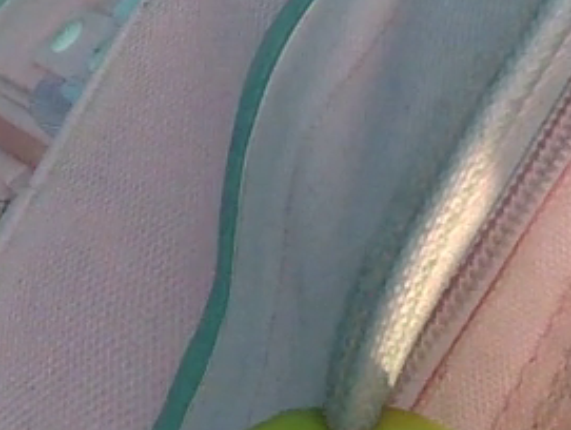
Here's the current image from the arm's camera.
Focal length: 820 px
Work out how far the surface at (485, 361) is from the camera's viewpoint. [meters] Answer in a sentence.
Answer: Seen from the camera, the surface at (485, 361) lies at a depth of 0.108 m.
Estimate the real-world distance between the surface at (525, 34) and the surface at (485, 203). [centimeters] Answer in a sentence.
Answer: The distance from the surface at (525, 34) to the surface at (485, 203) is 2.5 cm.
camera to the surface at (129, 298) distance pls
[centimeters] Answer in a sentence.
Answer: The surface at (129, 298) lies at roughly 17.5 cm from the camera.
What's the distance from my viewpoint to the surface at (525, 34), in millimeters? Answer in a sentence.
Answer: The camera is separated from the surface at (525, 34) by 106 mm.
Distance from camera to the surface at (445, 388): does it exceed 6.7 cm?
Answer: Yep
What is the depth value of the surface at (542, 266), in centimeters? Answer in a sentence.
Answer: The distance from the camera to the surface at (542, 266) is 11.3 cm.
